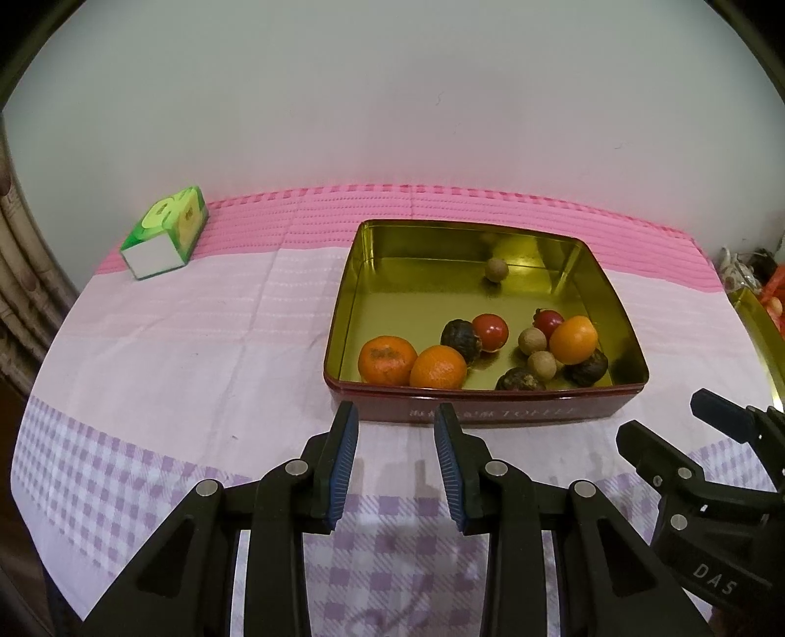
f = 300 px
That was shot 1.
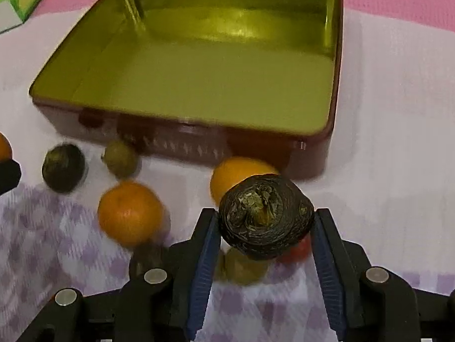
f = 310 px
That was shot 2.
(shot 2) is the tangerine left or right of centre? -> left
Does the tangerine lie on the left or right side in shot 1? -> right
